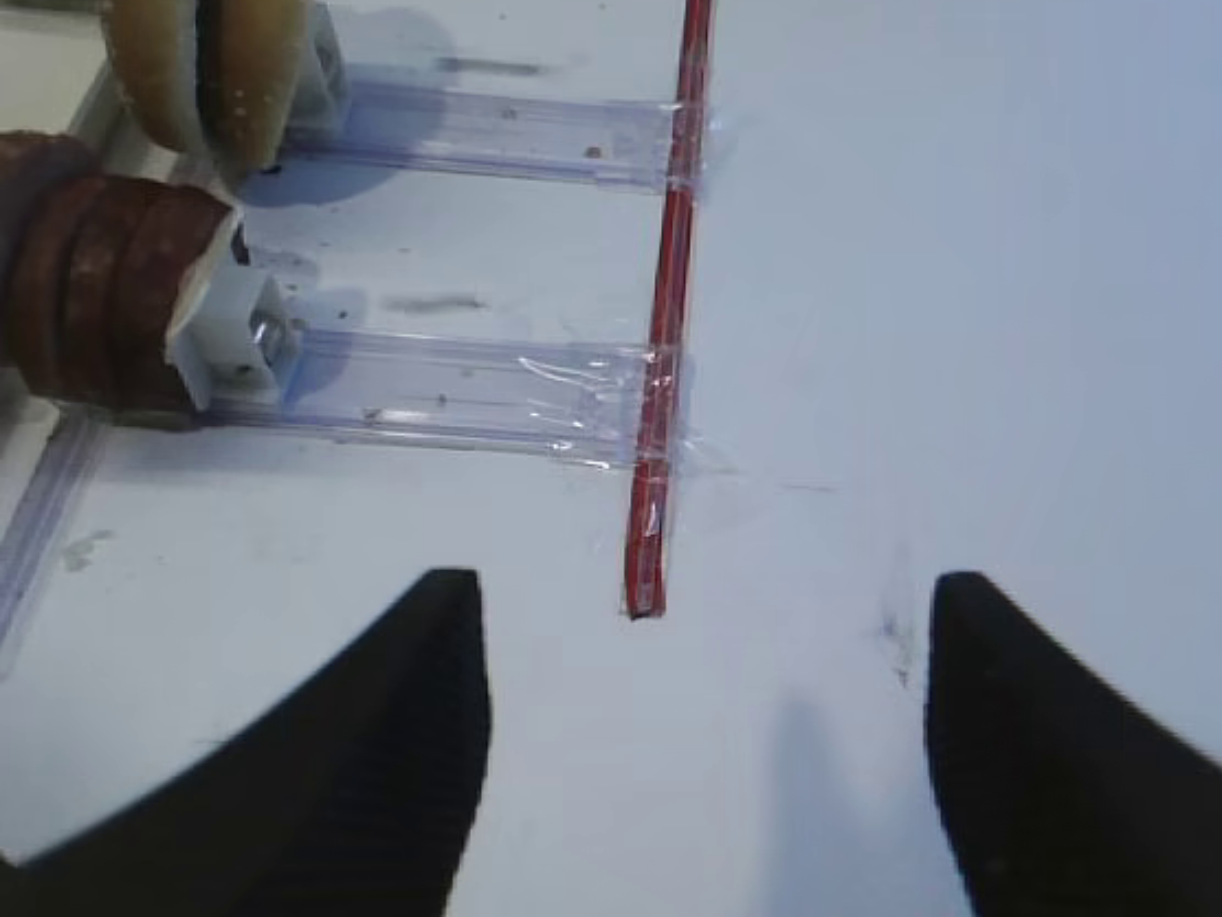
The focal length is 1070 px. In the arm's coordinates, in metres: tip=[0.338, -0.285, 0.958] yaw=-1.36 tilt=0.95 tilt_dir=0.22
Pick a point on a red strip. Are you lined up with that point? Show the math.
Red strip: pixel (675, 234)
Where the gripper would land, going straight down: (717, 866)
Offset right in the picture ≈ -0.012 m
Offset up in the picture ≈ 0.197 m
Picture right, in the arm's axes = (cos(yaw), sin(yaw)) = (cos(-1.36), sin(-1.36)) = (0.209, -0.978)
Picture up, in the arm's axes = (-sin(yaw), cos(yaw)) = (0.978, 0.209)
Move = offset right × picture right + offset up × picture up = -0.012 × (0.209, -0.978) + 0.197 × (0.978, 0.209) = (0.190, 0.053) m
Goal = tip + move = (0.338, -0.285) + (0.190, 0.053) = (0.528, -0.232) m
Length of the move = √(0.190² + 0.053²) = 0.197 m
Lined up (within 0.02 m)? 0.197 ≥ 0.02, so no
